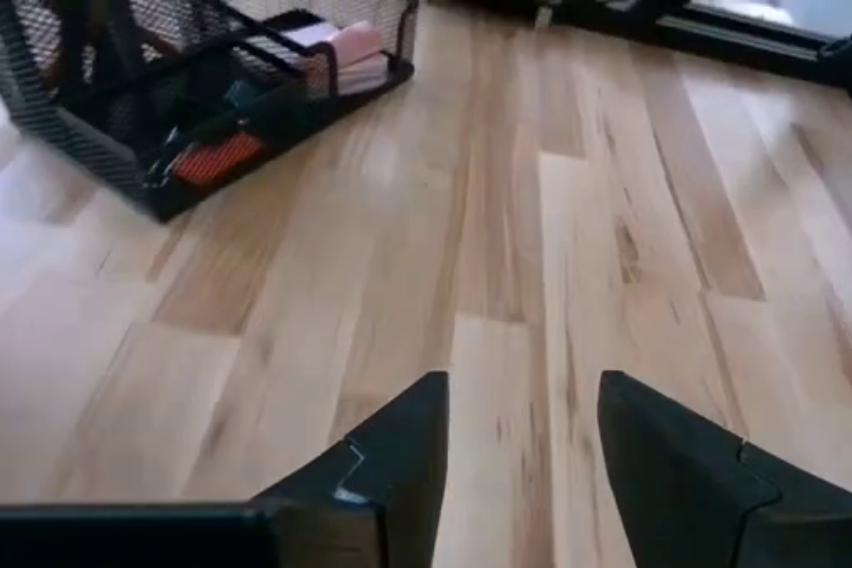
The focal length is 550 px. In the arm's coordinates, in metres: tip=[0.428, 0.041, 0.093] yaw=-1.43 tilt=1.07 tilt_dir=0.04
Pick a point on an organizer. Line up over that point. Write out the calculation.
Organizer: pixel (173, 89)
Spot straight below the gripper: (458, 559)
Error right in the picture ≈ -0.164 m
Error up in the picture ≈ 0.214 m
Picture right, in the arm's axes = (cos(yaw), sin(yaw)) = (cos(-1.43), sin(-1.43)) = (0.140, -0.990)
Picture up, in the arm's axes = (-sin(yaw), cos(yaw)) = (0.990, 0.140)
Move = error right × picture right + error up × picture up = -0.164 × (0.140, -0.990) + 0.214 × (0.990, 0.140) = (0.189, 0.192) m
Target = tip + move = (0.428, 0.041) + (0.189, 0.192) = (0.617, 0.233) m
Length of the move = √(0.189² + 0.192²) = 0.269 m
Lined up to begin with (within 0.02 m)? 0.269 ≥ 0.02, so no
